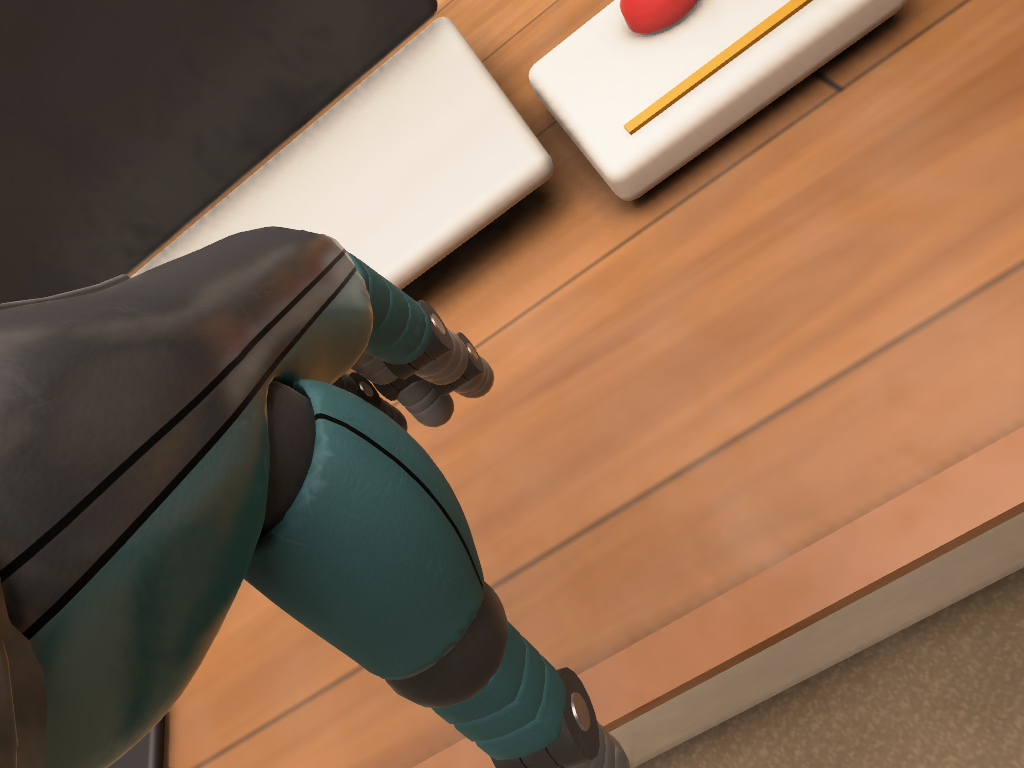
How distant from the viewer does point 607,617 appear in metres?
0.241

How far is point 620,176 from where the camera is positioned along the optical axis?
0.312 metres

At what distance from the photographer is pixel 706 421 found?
10.14 inches

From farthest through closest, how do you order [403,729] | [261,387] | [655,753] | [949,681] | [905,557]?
[655,753] > [949,681] > [403,729] > [905,557] > [261,387]

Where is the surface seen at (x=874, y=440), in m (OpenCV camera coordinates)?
(0.119, 0.019, 0.223)

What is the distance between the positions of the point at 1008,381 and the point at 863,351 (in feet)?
0.141

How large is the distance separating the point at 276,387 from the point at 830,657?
87.8cm

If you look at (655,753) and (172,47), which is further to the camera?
(655,753)

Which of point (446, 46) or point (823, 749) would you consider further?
point (823, 749)

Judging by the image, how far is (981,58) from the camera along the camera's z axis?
27.2 centimetres

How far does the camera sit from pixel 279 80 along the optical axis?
46.8 centimetres

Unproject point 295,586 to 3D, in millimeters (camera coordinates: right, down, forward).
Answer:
(-28, 27, 89)

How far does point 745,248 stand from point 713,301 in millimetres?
28

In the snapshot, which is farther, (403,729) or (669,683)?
(403,729)

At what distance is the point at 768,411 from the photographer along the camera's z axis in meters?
0.247

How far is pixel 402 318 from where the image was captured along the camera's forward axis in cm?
15.9

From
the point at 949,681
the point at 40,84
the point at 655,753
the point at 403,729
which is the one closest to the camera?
the point at 403,729

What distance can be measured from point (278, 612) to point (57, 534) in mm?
298

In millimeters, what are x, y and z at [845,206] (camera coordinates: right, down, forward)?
(134, -71, 272)

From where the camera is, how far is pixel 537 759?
0.125 meters

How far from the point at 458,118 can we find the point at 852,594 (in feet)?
1.036

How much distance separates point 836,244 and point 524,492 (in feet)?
0.521

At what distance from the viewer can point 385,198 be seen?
0.390 metres
